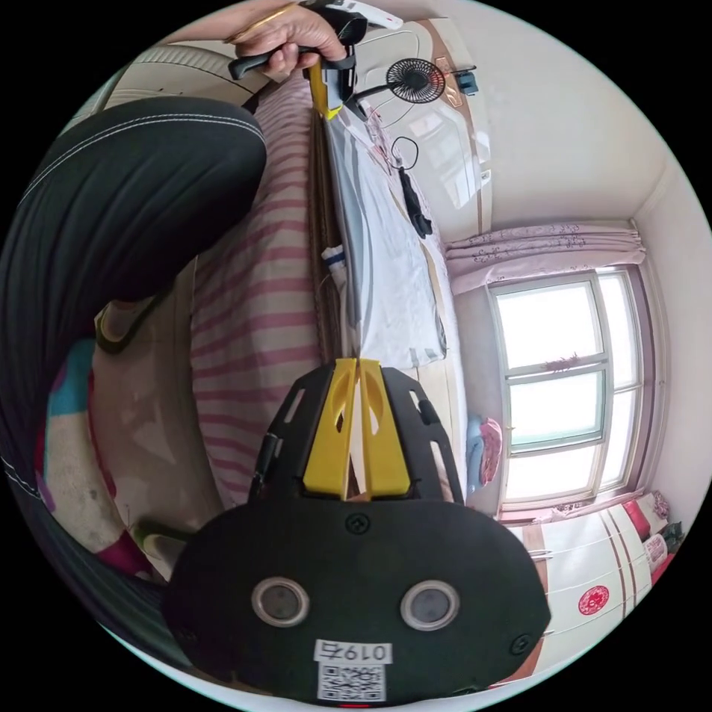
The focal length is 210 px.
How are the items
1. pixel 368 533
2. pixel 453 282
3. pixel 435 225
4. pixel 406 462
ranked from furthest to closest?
1. pixel 453 282
2. pixel 435 225
3. pixel 406 462
4. pixel 368 533

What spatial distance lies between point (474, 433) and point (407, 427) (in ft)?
6.575

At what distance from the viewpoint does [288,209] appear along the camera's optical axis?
20.4cm

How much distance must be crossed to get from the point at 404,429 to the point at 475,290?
2.415 m

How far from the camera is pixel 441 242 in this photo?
1.757m

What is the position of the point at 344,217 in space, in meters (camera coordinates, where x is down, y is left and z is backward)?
(-0.147, 0.013, -0.195)

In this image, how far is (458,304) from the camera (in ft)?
6.804

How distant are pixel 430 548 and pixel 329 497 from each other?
3.4 cm

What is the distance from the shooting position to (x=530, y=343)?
200.1 centimetres

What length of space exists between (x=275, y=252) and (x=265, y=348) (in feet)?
0.338

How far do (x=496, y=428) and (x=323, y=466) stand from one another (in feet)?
6.987

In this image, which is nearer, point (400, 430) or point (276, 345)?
point (400, 430)

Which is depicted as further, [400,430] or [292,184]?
[292,184]

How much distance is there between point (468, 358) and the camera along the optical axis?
2.048m

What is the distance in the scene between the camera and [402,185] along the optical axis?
0.791 meters

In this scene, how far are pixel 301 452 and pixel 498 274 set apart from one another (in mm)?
2433

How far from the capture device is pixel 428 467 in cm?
6.2

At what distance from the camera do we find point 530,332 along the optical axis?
2009 millimetres

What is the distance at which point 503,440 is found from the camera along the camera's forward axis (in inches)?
75.98

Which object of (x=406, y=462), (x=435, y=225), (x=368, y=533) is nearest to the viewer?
(x=368, y=533)

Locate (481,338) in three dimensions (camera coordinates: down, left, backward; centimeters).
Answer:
(-19.2, -132.8, -199.0)

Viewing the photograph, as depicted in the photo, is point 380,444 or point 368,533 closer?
point 368,533

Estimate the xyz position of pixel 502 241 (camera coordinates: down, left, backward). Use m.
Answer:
(-1.215, -1.530, -1.705)
